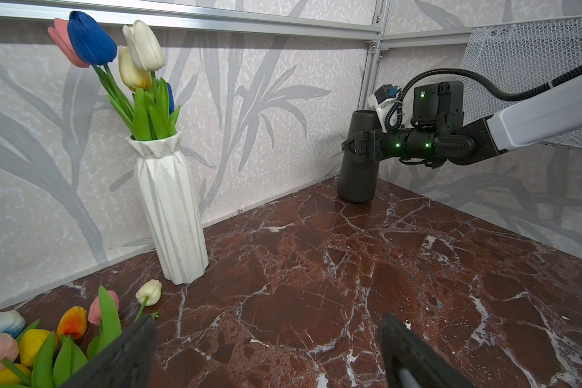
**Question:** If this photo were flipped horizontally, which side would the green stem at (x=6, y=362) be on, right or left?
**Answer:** Right

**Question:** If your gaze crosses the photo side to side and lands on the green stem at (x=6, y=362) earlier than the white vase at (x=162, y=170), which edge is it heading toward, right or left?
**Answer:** Right

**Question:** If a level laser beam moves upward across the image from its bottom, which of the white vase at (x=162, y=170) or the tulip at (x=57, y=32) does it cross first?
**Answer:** The white vase

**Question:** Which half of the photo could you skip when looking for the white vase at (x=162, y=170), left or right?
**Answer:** Right

